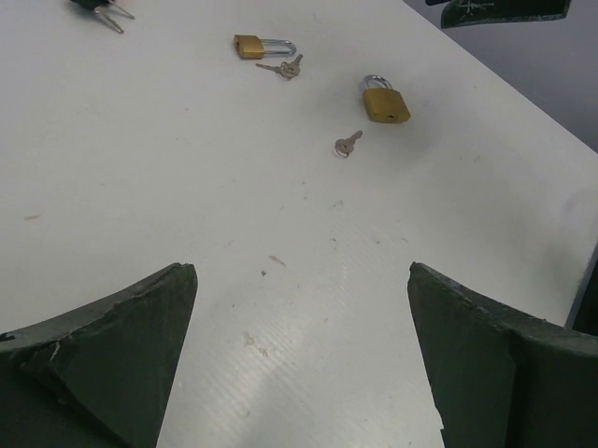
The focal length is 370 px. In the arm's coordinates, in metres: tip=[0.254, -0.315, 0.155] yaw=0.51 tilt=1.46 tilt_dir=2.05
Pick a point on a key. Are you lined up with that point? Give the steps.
Key: pixel (346, 145)
Where the gripper would land, going straight down: (245, 352)
Gap right in the picture ≈ 0.084 m
Gap up in the picture ≈ 0.218 m
Picture right, in the arm's axes = (cos(yaw), sin(yaw)) = (cos(0.51), sin(0.51)) = (0.873, 0.488)
Picture up, in the arm's axes = (-sin(yaw), cos(yaw)) = (-0.488, 0.873)
Move = gap right · picture right + gap up · picture up = 0.084 · (0.873, 0.488) + 0.218 · (-0.488, 0.873) = (-0.033, 0.231) m
Target = tip + move = (0.254, -0.315) + (-0.033, 0.231) = (0.221, -0.084) m
Distance to move = √((-0.033)² + 0.231²) = 0.233 m
Lined up (within 0.02 m)? 0.233 ≥ 0.02, so no
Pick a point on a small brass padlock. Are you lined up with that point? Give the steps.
Small brass padlock: pixel (385, 103)
Where the gripper would land, going straight down: (245, 352)
Gap right in the picture ≈ 0.129 m
Gap up in the picture ≈ 0.282 m
Picture right, in the arm's axes = (cos(yaw), sin(yaw)) = (cos(0.51), sin(0.51)) = (0.873, 0.488)
Picture up, in the arm's axes = (-sin(yaw), cos(yaw)) = (-0.488, 0.873)
Move = gap right · picture right + gap up · picture up = 0.129 · (0.873, 0.488) + 0.282 · (-0.488, 0.873) = (-0.025, 0.309) m
Target = tip + move = (0.254, -0.315) + (-0.025, 0.309) = (0.229, -0.006) m
Distance to move = √((-0.025)² + 0.309²) = 0.310 m
Lined up (within 0.02 m)? 0.310 ≥ 0.02, so no
